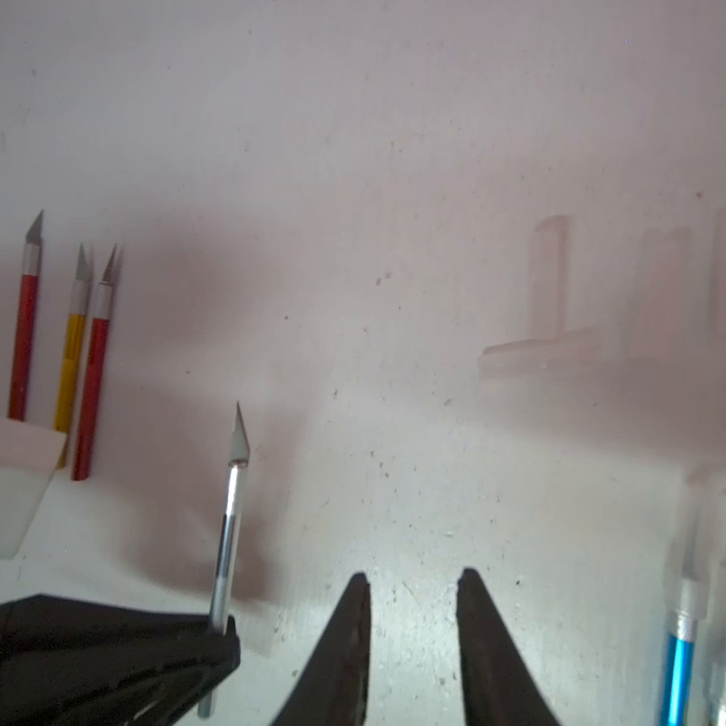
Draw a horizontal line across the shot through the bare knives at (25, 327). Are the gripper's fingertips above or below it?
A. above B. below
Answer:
B.
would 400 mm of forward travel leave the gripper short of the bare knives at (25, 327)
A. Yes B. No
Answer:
B.
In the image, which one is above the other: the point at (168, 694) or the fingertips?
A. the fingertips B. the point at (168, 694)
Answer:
A.
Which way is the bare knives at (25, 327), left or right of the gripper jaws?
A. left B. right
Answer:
A.
